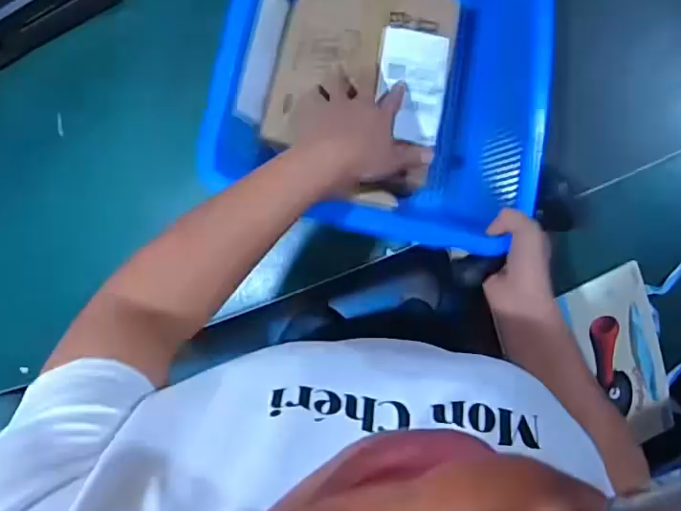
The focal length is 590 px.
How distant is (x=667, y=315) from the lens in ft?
2.340

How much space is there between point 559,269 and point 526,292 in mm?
137

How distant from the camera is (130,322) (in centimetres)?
40.5

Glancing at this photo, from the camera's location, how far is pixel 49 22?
29.35 inches

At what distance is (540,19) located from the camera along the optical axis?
61.5 centimetres

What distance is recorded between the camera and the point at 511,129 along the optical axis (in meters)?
0.640

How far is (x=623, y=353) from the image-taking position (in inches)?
26.73

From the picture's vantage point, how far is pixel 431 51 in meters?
0.652

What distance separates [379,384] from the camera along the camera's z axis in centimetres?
32.8

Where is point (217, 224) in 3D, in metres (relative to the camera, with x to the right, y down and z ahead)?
(-0.097, -0.024, 0.459)

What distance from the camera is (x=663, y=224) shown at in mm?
684

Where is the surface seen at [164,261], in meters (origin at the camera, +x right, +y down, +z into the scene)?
(-0.130, 0.005, 0.427)

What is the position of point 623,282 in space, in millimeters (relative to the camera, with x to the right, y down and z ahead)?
(357, 39, 675)
